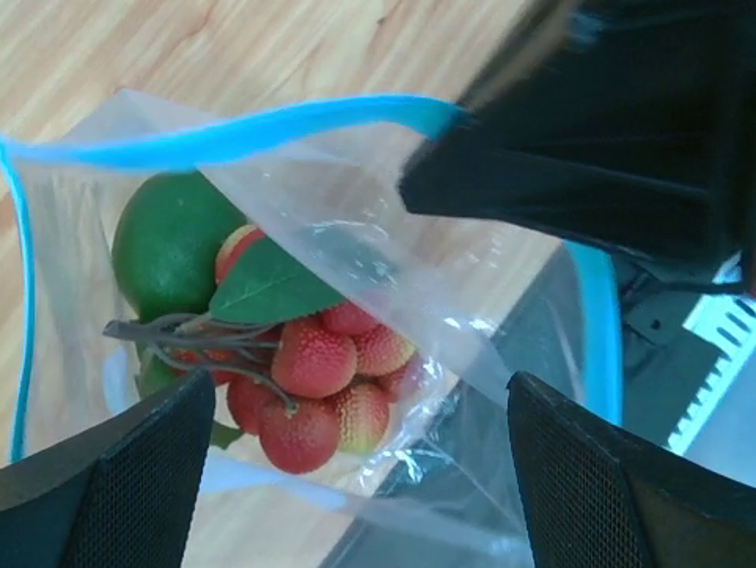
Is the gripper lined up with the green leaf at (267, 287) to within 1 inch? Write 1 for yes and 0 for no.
0
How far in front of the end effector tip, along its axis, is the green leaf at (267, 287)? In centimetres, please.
7.7 centimetres
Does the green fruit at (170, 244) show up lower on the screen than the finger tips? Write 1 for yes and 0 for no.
0
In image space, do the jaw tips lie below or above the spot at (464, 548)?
above
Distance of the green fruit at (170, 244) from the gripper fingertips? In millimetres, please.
175 millimetres
